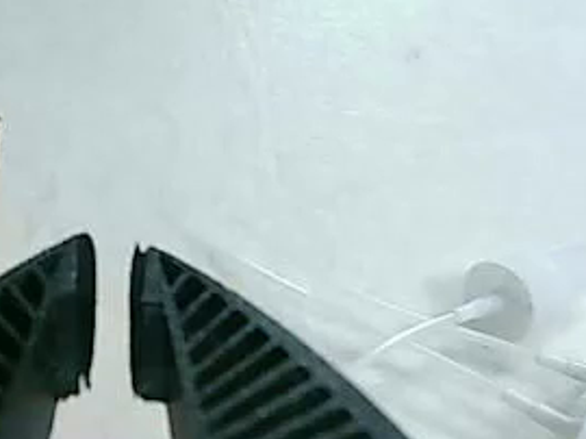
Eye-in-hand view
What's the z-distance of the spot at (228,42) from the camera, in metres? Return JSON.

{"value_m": 0.414}

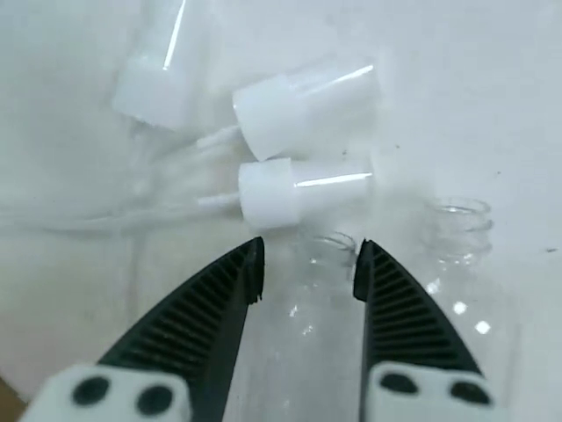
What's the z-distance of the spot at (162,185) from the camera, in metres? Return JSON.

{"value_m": 0.158}

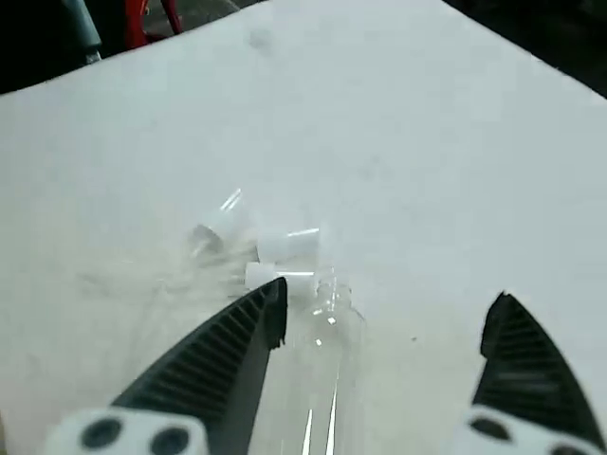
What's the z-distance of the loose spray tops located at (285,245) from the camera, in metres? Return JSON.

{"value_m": 0.292}

